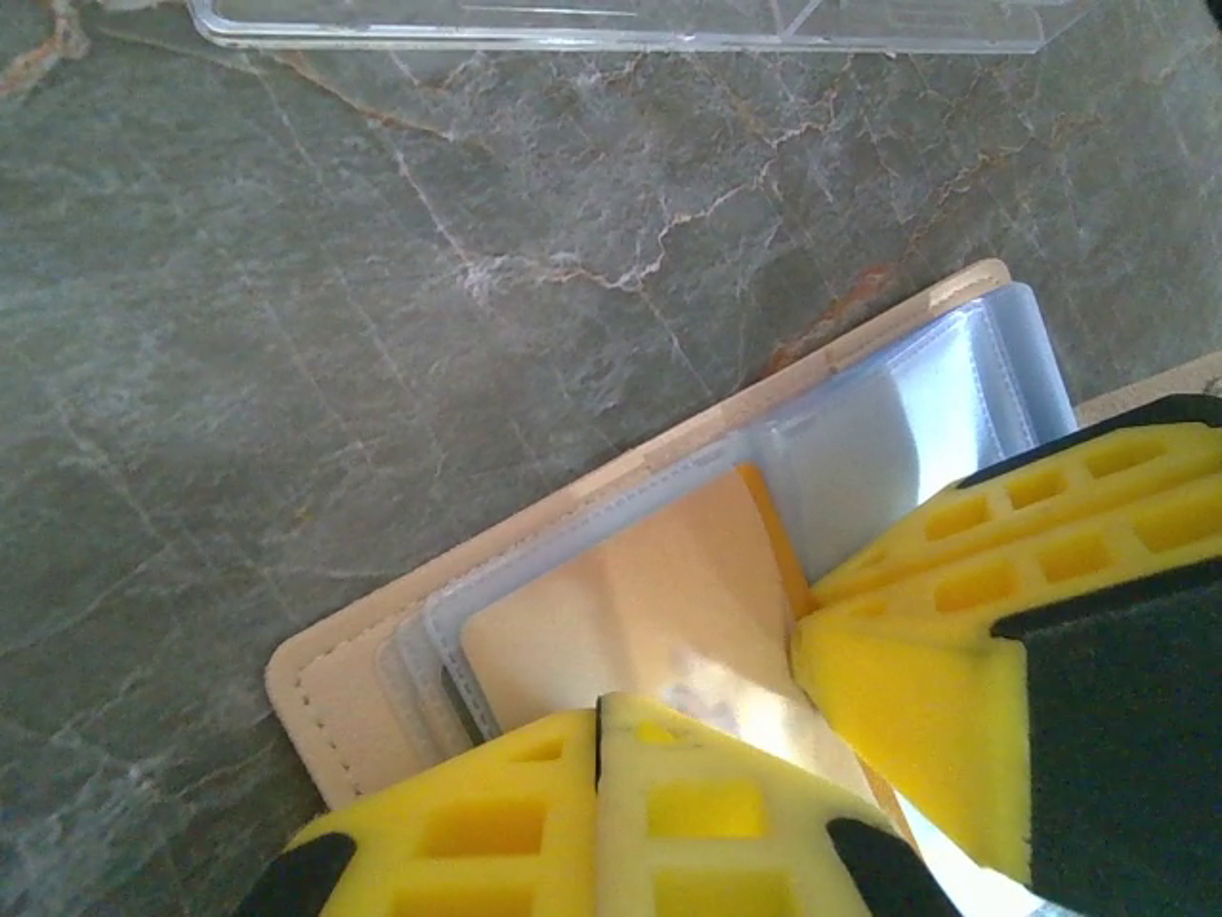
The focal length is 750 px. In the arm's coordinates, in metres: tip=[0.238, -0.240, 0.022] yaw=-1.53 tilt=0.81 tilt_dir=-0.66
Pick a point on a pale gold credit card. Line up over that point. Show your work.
Pale gold credit card: pixel (631, 612)
Going straight down, the gripper lands at: (564, 722)
Gap right in the image ~ 0.009 m
Gap up in the image ~ 0.015 m
Image right, in the arm's axes = (cos(yaw), sin(yaw)) = (cos(-1.53), sin(-1.53)) = (0.041, -0.999)
Image up, in the arm's axes = (-sin(yaw), cos(yaw)) = (0.999, 0.041)
Move = gap right * image right + gap up * image up = 0.009 * (0.041, -0.999) + 0.015 * (0.999, 0.041) = (0.015, -0.008) m
New position = tip + move = (0.238, -0.240) + (0.015, -0.008) = (0.253, -0.248) m
Length of the move = sqrt(0.015**2 + (-0.008)**2) = 0.017 m
Already lined up (within 0.02 m)? 0.017 < 0.02, so yes
